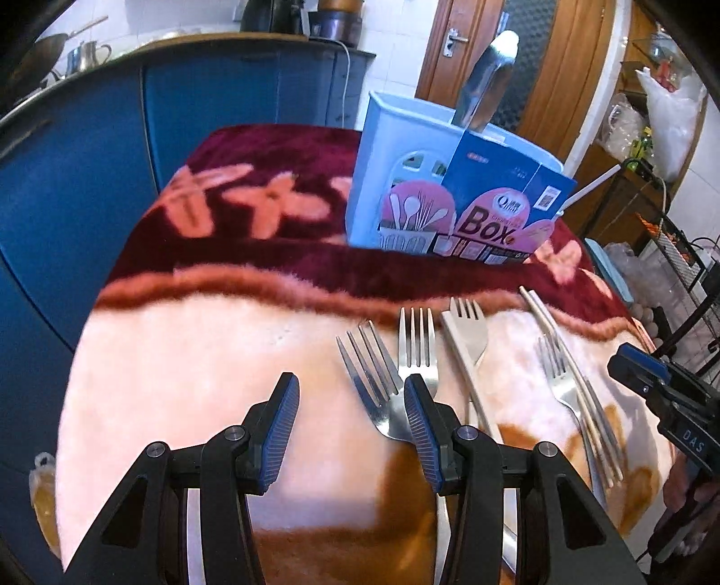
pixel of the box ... (405, 179)
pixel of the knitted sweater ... not in this picture
